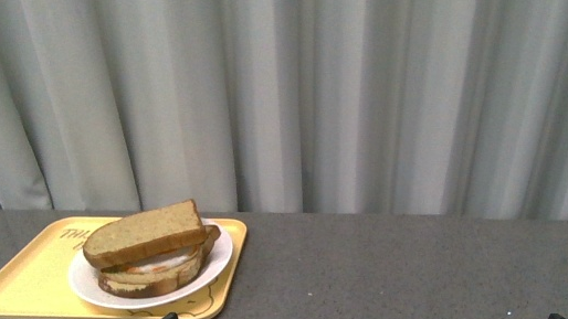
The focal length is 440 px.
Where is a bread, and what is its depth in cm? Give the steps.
Position in the image: (145, 234)
Endpoints: (83, 251), (200, 220)
Span in pixels = sqrt((200 - 83)^2 + (251 - 220)^2) = 121 px
Physical span: about 13.8 cm
Depth = focal length * physical span / span in pixels = 440 * 13.8 / 121 = 50.2 cm
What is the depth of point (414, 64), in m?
0.65
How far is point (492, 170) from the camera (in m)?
0.72
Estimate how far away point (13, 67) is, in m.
0.64
